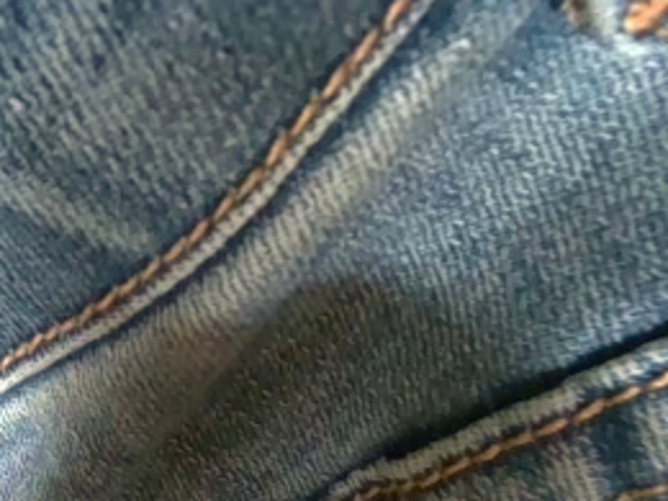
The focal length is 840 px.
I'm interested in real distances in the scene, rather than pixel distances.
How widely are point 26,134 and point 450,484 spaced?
0.196 feet

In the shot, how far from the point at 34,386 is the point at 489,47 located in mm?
61

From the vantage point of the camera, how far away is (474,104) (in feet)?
0.29

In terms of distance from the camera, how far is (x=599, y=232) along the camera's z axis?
9.4 centimetres

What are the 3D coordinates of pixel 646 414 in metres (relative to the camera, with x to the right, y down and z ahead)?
(0.032, 0.018, 0.095)

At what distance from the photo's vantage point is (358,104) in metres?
0.09

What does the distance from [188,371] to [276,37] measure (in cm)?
3.7

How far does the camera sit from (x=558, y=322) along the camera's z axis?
3.78 inches

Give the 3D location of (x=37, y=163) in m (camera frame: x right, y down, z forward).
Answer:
(-0.031, -0.009, 0.086)

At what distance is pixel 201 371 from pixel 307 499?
0.02 metres

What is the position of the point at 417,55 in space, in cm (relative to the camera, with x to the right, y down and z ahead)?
(0.8, -1.9, 8.7)

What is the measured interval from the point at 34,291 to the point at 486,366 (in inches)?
2.00

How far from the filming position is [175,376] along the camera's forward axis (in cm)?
9.4

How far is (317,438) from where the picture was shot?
9.6cm

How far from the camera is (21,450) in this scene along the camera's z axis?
0.09 m

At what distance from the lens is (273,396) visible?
0.10 meters

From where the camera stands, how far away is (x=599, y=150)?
0.303 ft
